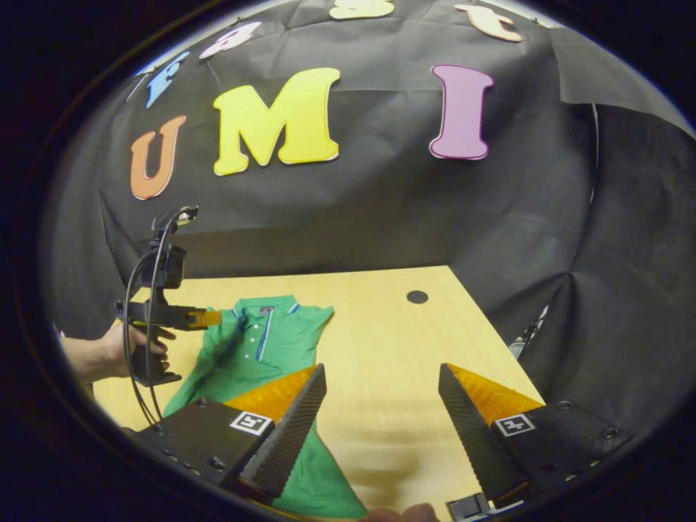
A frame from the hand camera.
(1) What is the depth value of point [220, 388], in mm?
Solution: 299mm
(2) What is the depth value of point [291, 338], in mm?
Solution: 439mm
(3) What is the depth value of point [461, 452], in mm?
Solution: 188mm
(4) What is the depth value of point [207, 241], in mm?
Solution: 611mm
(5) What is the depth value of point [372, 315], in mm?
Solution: 488mm
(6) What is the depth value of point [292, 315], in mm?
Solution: 506mm
